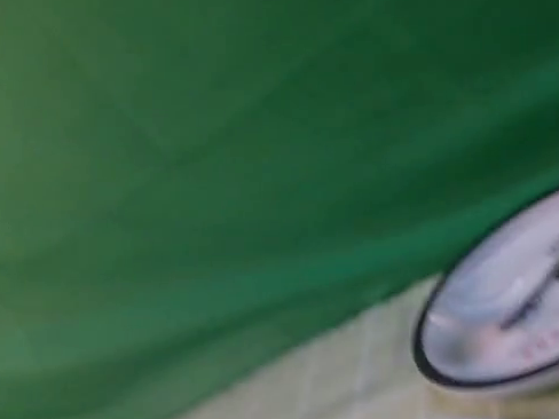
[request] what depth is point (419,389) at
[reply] 61.6 centimetres.
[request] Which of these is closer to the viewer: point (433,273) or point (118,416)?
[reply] Point (433,273).
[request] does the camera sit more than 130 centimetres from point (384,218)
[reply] No.
